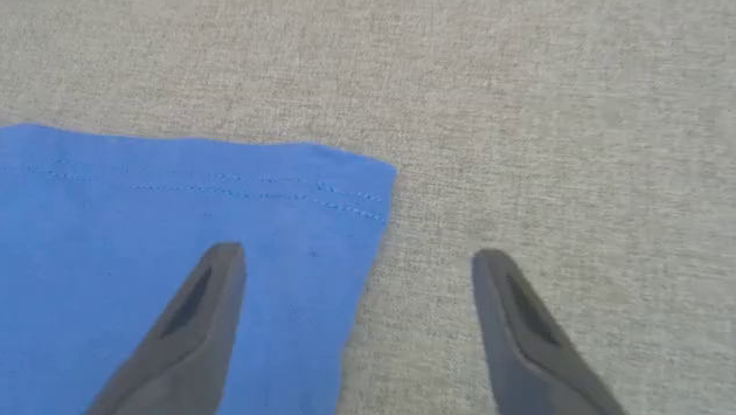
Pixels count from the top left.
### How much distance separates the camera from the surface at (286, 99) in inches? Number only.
7.8

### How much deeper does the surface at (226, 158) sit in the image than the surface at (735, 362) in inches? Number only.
1.5

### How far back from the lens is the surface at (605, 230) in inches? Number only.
6.7

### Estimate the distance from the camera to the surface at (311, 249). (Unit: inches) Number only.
6.9

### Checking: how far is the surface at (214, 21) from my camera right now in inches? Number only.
8.6

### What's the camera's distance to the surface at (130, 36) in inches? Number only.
8.7

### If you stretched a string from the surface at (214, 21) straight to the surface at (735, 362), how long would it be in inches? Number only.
7.9

